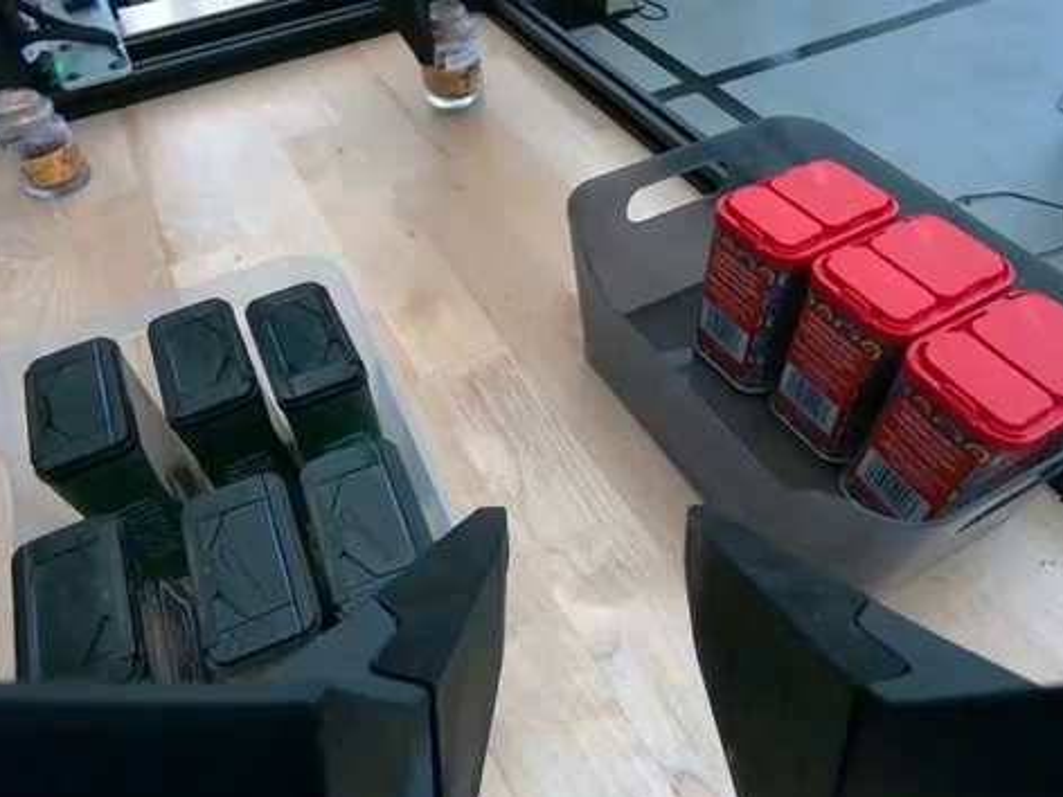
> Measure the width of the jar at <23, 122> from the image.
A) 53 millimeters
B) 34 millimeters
B
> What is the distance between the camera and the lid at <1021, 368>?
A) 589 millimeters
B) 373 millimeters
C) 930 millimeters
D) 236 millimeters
D
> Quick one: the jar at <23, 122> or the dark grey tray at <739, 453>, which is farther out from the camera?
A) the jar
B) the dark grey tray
A
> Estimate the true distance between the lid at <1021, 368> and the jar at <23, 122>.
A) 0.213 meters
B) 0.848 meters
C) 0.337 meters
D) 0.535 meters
D
